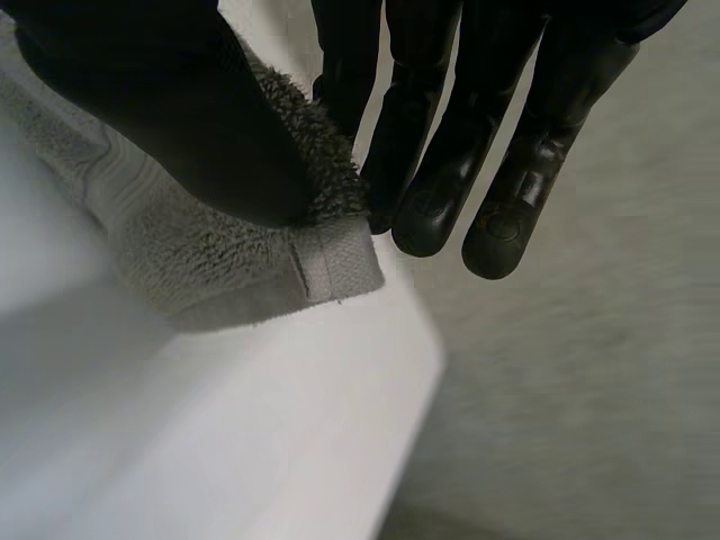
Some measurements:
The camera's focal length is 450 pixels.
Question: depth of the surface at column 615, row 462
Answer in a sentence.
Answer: Its depth is about 74.5 cm.

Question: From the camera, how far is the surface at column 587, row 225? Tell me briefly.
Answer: Estimated at 64.4 cm.

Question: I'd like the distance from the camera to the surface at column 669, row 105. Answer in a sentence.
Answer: It's roughly 56.2 cm from the lens.

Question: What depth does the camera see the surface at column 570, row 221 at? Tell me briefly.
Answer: About 65.1 cm from the camera.

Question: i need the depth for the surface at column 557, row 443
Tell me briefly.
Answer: Estimated at 77.6 cm.

